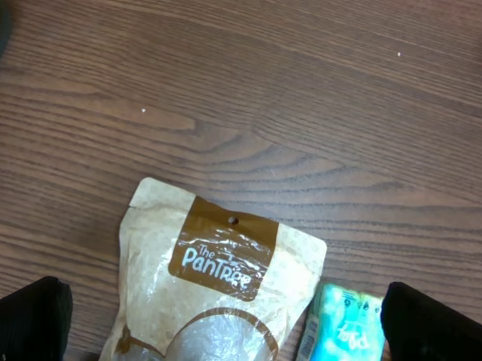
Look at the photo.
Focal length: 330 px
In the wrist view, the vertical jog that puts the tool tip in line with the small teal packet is 12.8 centimeters down.
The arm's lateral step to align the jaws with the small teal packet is 8.6 centimeters to the right.
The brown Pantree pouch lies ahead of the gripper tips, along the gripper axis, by 10.9 centimeters.
